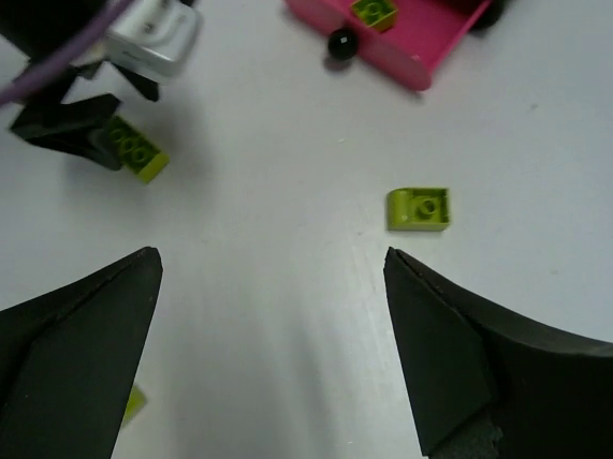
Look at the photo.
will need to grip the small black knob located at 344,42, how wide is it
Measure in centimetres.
2.8 centimetres
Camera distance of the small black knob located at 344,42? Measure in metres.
0.384 metres
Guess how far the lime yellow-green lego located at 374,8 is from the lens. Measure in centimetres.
39.9 centimetres
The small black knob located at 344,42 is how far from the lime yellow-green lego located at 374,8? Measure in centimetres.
5.2 centimetres
